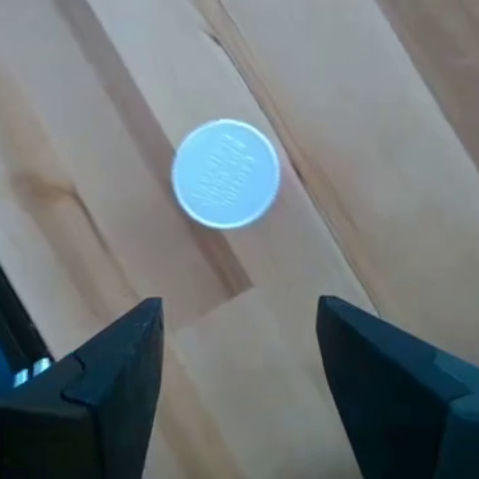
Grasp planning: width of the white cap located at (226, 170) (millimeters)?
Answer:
27 millimeters
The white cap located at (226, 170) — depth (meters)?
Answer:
0.106 meters
